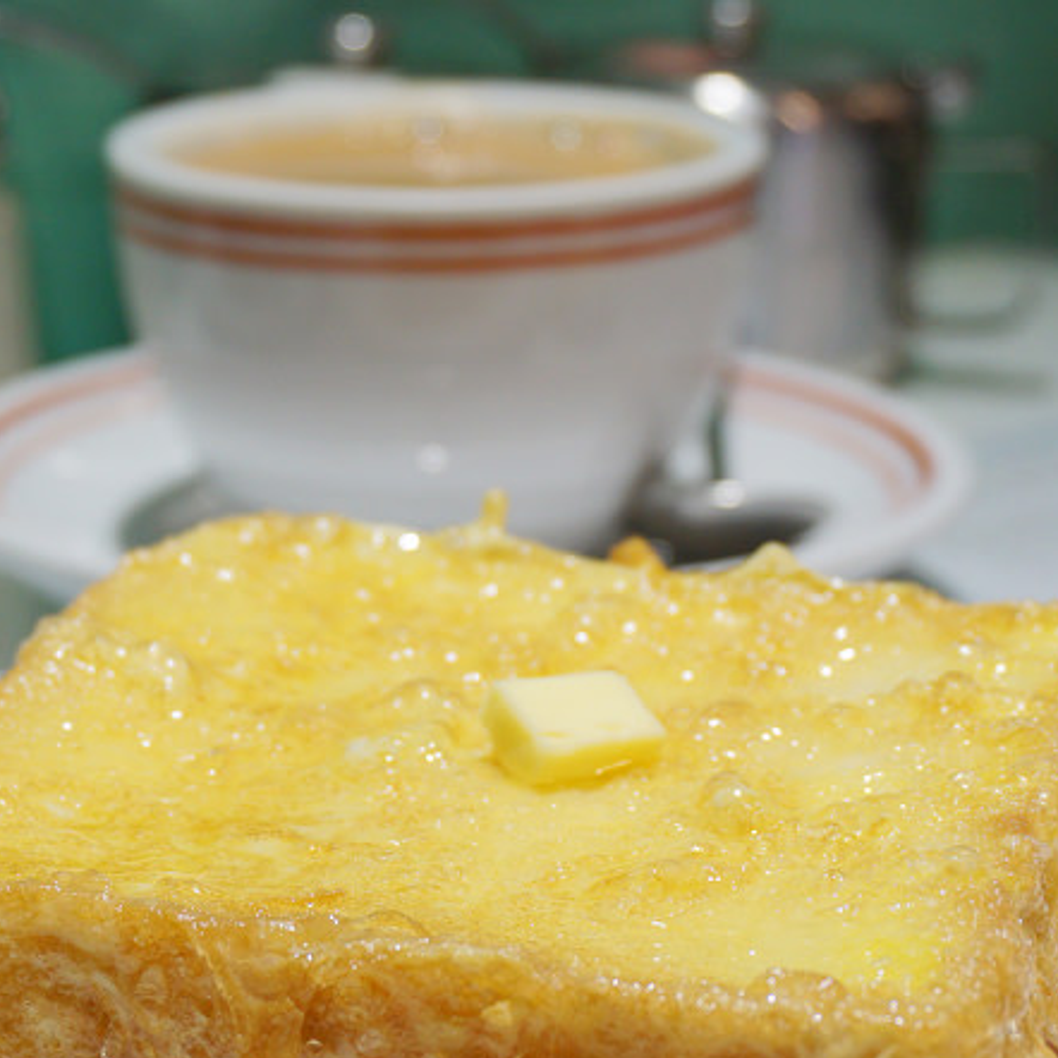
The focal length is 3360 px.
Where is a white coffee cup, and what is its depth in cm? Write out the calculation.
Pixel: (436, 290)
Edges: (125, 281), (738, 300)
Span in pixels = sqrt((738 - 125)**2 + (300 - 281)**2) = 613 px
Real span ~ 8.5 cm
Depth = focal length * real span / span in pixels = 3360 * 8.5 / 613 = 46.6 cm
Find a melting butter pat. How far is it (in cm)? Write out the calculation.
Pixel: (570, 726)
Edges: (489, 726), (659, 726)
Span in pixels = 659 - 489 = 170 px
Real span ~ 1.7 cm
Depth = focal length * real span / span in pixels = 3360 * 1.7 / 170 = 33.6 cm
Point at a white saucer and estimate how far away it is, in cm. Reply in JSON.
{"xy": [149, 487], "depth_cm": 51.1}
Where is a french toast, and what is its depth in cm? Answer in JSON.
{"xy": [460, 949], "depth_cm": 30.1}
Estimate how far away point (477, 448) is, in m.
0.47
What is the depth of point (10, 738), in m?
0.34
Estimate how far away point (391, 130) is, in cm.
51.4
